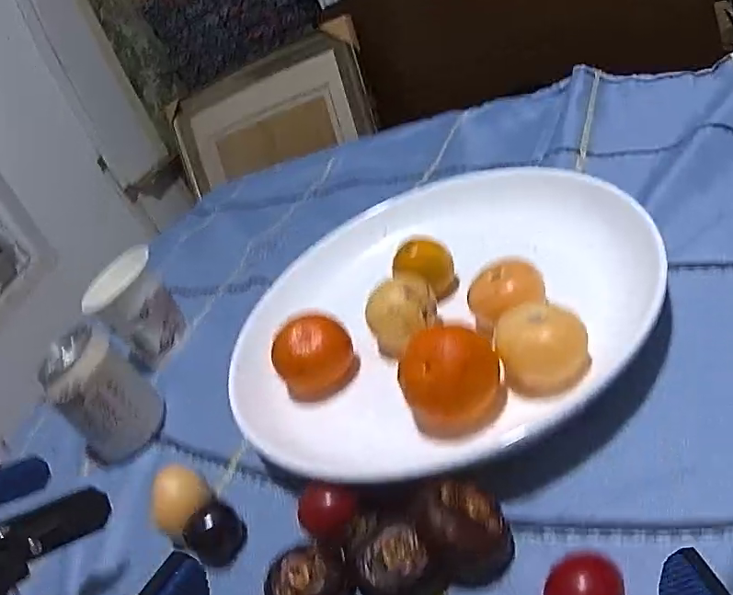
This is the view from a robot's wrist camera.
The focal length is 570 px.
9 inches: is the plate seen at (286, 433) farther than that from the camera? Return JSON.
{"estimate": true}

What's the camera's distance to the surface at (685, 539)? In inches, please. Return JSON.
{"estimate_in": 6.9}

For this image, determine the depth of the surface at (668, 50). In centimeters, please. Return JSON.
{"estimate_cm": 102.8}

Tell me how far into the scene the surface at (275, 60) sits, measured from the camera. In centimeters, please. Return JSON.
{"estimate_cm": 139.5}

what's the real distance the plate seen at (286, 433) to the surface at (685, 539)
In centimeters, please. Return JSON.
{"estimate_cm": 20.6}

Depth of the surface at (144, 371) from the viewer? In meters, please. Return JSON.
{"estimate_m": 0.468}

